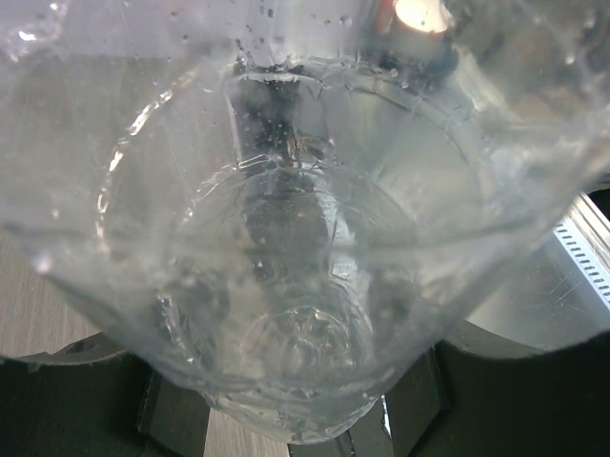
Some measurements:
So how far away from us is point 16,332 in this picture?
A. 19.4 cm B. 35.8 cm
B.

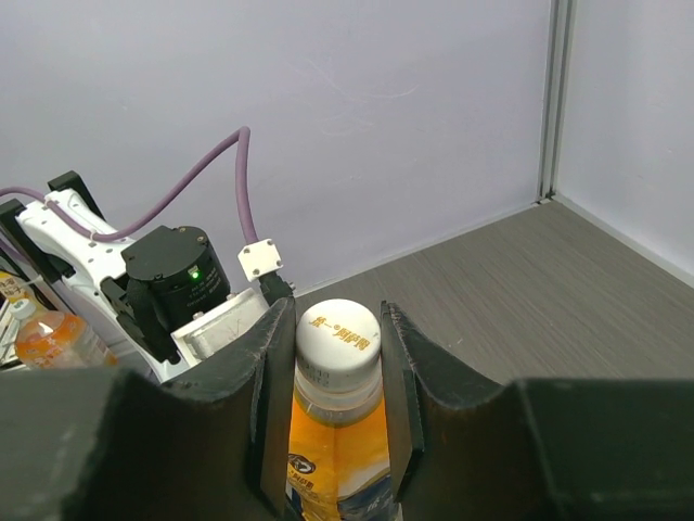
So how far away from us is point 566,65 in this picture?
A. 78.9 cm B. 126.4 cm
A.

